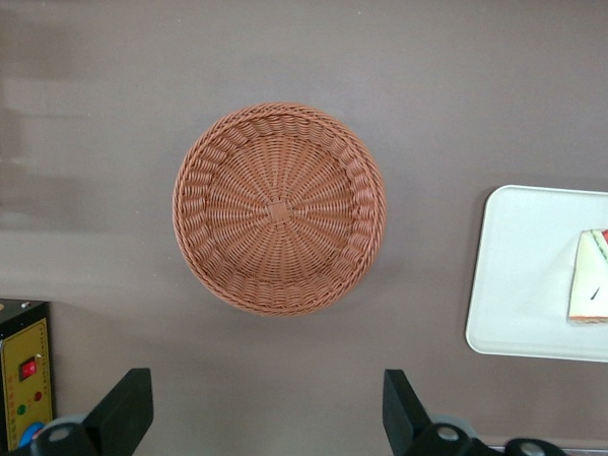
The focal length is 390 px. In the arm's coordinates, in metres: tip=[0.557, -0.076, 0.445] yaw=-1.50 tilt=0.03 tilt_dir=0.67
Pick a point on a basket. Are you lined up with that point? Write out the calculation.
Basket: at (276, 208)
Where the gripper would land: (295, 243)
Offset right in the picture: about -0.027 m
Offset up in the picture: about 0.052 m
Picture right, in the arm's axes = (cos(yaw), sin(yaw)) = (cos(-1.50), sin(-1.50)) = (0.071, -0.997)
Picture up, in the arm's axes = (-sin(yaw), cos(yaw)) = (0.997, 0.071)
Move = offset right * picture right + offset up * picture up = -0.027 * (0.071, -0.997) + 0.052 * (0.997, 0.071) = (0.050, 0.031) m
Target = tip + move = (0.557, -0.076) + (0.050, 0.031) = (0.607, -0.045) m
Distance to move = sqrt(0.050^2 + 0.031^2) = 0.059 m
Lined up (within 0.02 m)? 0.059 >= 0.02, so no
